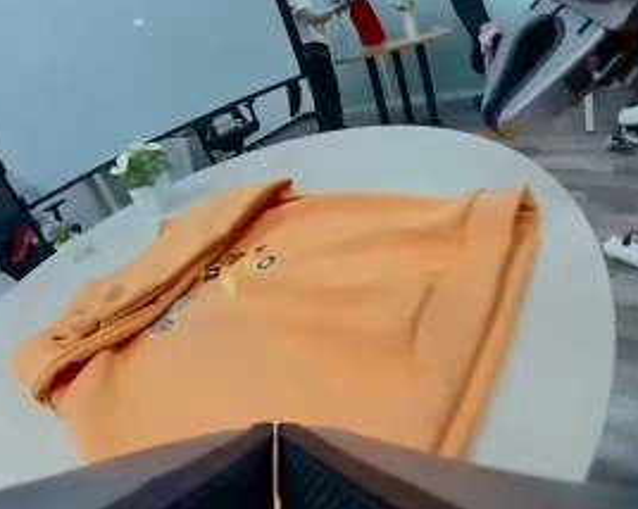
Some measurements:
### How far off is the point at (x=174, y=124) from whoever took this picture (cm)? Number only.
118.4

### Work out how far the point at (x=82, y=205) is from the point at (x=174, y=124). Measure in cm. Number only.
210.1

### distance from the point at (x=515, y=27) to the point at (x=167, y=8) (cm)? Number only.
121.4

### Estimate the distance that separates the point at (x=17, y=84) and the point at (x=58, y=205). Measure in cm. Number only.
168.8

### Give the depth of the point at (x=167, y=8) relative to the camera. Measure in cm. Number only.
101.0

### is the point at (x=17, y=84) more distant from the lens than the point at (x=58, y=205)
No

### Next: the point at (x=82, y=205) or the point at (x=515, y=27), which is closer to the camera?
point at (x=515, y=27)

### What depth would a depth sensor at the camera report for the point at (x=67, y=403) (cm)? Number only.
24.5

